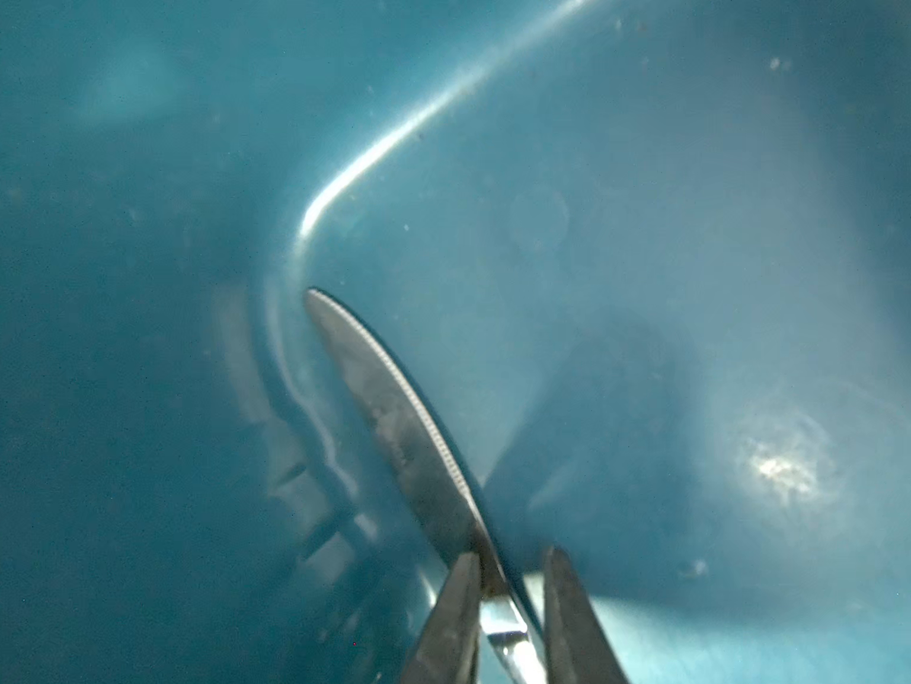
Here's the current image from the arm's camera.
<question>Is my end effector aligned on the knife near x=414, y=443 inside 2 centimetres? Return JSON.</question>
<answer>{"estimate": false}</answer>
